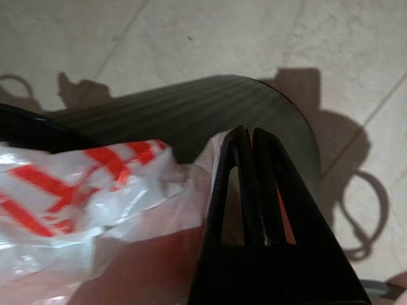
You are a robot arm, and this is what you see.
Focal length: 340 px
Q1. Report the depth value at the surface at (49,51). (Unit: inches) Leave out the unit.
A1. 18.6

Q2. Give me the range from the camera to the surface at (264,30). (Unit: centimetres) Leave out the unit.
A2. 39.1

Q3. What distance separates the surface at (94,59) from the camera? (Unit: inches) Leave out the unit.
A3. 18.0

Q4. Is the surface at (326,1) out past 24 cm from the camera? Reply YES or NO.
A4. YES

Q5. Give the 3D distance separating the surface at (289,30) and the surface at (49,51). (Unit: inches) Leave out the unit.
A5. 12.5

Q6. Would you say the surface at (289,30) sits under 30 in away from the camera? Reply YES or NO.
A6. YES

